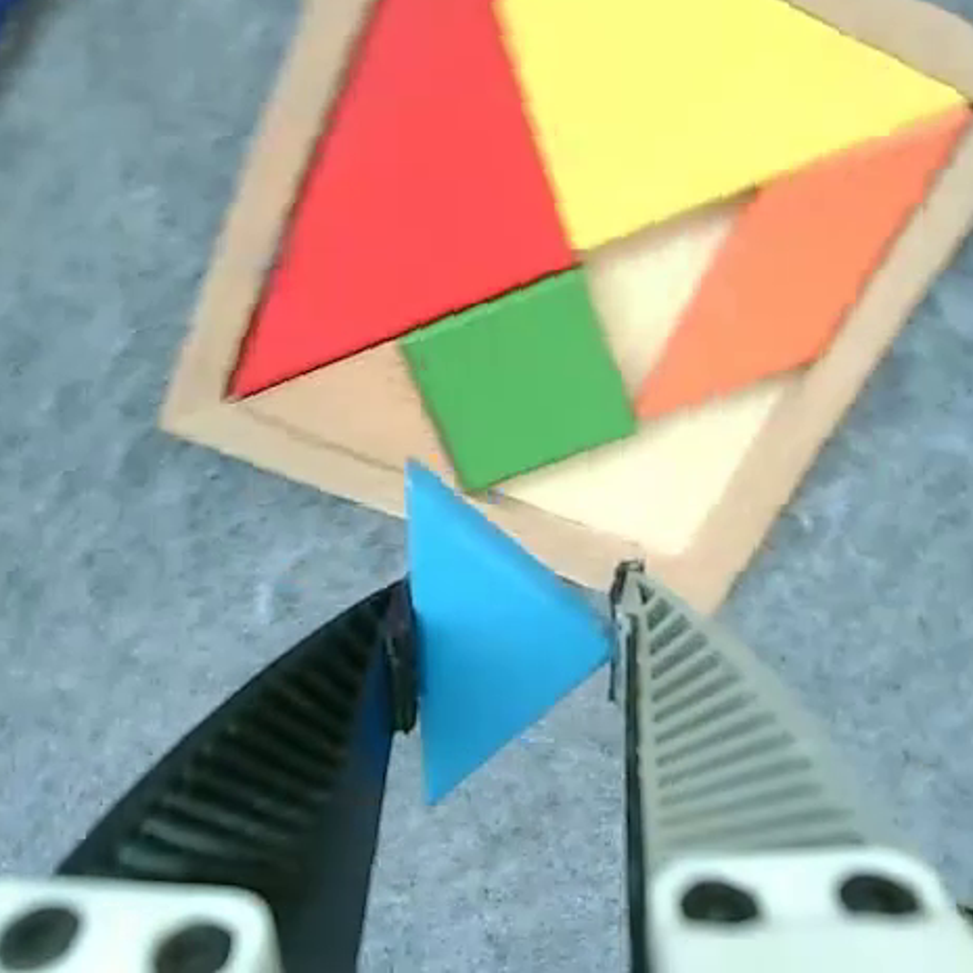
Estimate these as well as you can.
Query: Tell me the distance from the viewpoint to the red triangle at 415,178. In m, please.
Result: 0.165
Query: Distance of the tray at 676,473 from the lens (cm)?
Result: 19.7
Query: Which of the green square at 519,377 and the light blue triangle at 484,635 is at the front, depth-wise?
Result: light blue triangle
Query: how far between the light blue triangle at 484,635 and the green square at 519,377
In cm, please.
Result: 6.9
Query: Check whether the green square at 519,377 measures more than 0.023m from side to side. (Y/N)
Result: Y
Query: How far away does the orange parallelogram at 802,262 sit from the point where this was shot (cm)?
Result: 17.0
